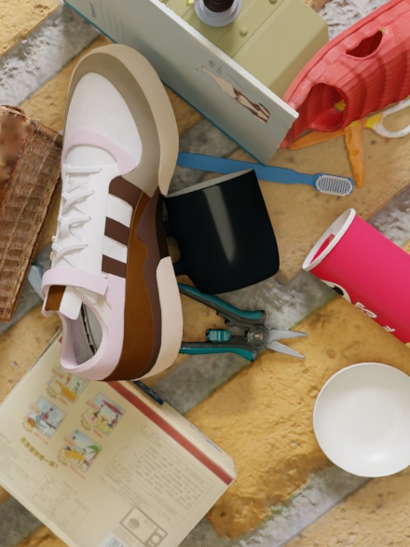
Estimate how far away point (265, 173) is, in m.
0.79
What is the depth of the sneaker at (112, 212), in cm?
72.7
